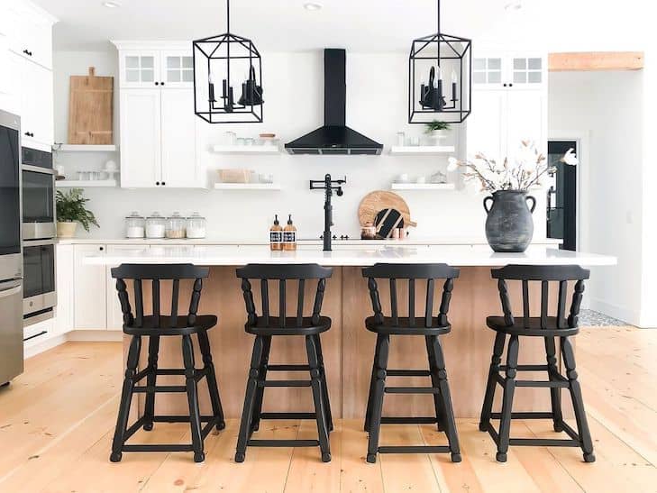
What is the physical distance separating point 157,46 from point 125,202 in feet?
5.13

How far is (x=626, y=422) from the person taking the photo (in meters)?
3.41

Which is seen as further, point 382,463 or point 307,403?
point 307,403

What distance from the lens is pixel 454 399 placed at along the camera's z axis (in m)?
3.45

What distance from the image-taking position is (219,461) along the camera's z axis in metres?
2.87

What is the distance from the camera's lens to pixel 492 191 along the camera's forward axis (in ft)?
11.8

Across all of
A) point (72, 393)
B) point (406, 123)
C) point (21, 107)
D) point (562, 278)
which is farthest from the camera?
point (406, 123)

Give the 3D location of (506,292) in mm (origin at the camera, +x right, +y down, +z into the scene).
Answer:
(825, 214, 2880)

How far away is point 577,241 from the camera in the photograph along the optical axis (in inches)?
298

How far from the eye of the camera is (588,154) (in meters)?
7.44

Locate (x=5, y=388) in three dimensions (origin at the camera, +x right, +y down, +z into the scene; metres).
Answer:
(-2.13, 0.94, 4.09)

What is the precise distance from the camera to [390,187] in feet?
20.5

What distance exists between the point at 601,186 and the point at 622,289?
1.29 metres

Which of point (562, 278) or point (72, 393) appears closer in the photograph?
point (562, 278)

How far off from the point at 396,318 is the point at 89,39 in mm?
4570

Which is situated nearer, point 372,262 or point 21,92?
point 372,262

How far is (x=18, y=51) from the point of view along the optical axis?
15.7 feet

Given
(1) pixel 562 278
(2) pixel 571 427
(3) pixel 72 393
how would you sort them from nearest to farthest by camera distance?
(1) pixel 562 278 → (2) pixel 571 427 → (3) pixel 72 393

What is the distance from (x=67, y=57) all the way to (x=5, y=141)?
8.67ft

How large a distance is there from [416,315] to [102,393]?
214cm

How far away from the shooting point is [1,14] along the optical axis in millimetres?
4486

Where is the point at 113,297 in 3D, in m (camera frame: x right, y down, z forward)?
(-1.96, 0.47, 5.64)

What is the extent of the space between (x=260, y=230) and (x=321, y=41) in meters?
1.94
